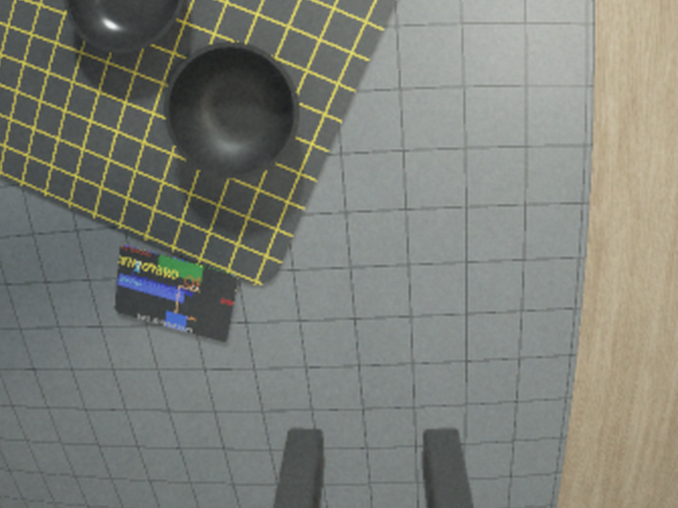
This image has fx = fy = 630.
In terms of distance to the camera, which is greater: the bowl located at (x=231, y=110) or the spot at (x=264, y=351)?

The farther one is the spot at (x=264, y=351).

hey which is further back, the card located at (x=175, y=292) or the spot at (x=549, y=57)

Probably the card located at (x=175, y=292).

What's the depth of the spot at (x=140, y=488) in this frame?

It's roughly 20.0 in from the lens.

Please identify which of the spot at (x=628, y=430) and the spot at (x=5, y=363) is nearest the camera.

The spot at (x=5, y=363).

